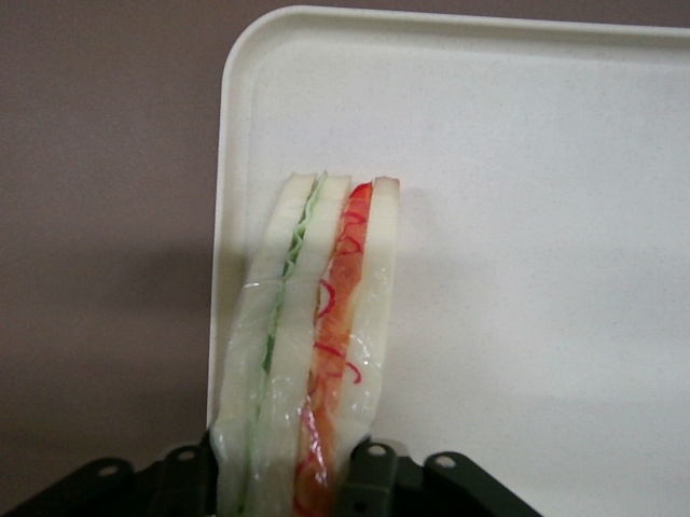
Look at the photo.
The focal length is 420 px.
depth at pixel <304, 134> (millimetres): 196
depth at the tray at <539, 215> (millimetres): 194
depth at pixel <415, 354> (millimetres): 204
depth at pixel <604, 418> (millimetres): 201
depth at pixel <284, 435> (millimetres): 115
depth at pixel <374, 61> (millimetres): 191
